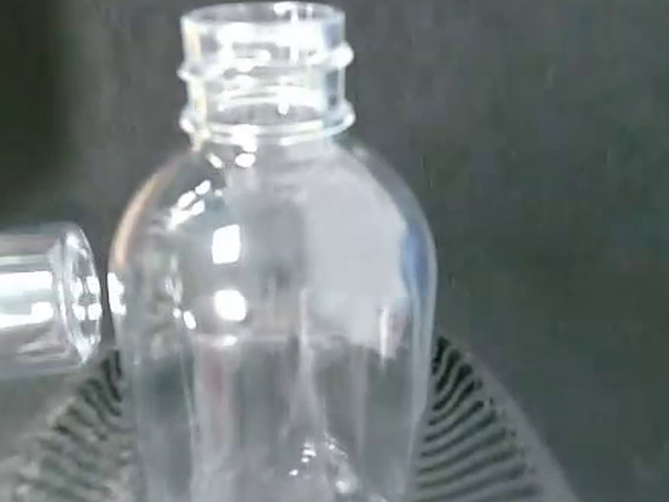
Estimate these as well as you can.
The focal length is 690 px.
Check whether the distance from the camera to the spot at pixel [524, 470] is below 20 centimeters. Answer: Yes
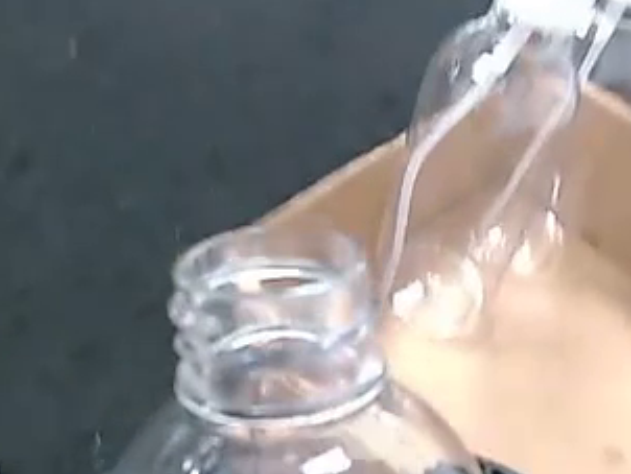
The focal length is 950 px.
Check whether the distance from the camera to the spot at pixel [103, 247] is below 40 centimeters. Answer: Yes
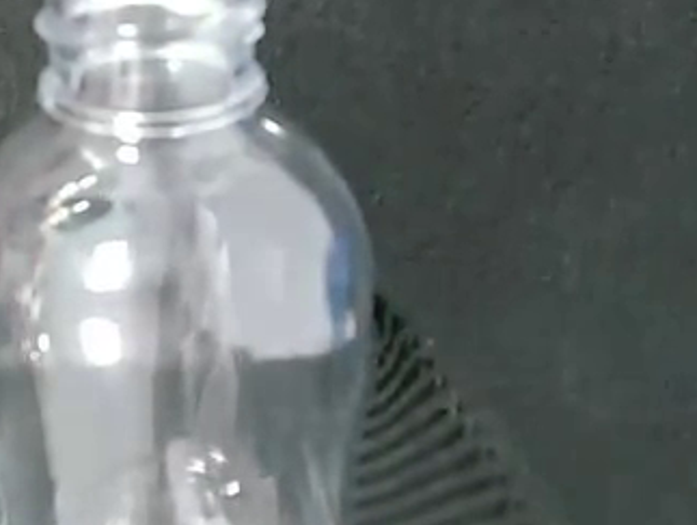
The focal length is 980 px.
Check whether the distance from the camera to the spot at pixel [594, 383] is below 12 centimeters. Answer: No
